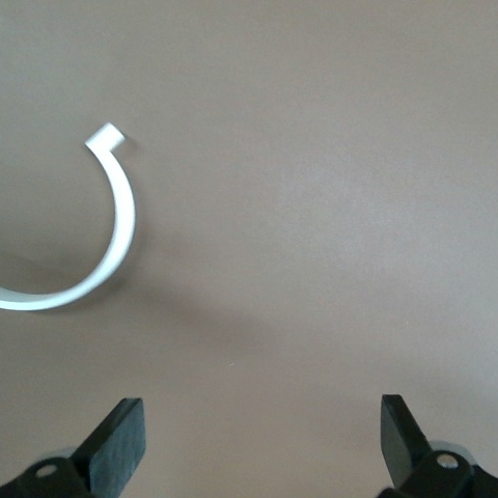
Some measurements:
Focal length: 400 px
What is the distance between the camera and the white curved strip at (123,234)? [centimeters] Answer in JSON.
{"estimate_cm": 33.1}
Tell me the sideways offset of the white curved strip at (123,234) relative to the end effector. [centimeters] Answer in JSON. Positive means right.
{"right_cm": -12.7}
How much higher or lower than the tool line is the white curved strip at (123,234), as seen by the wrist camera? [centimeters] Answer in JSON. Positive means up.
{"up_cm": 6.3}
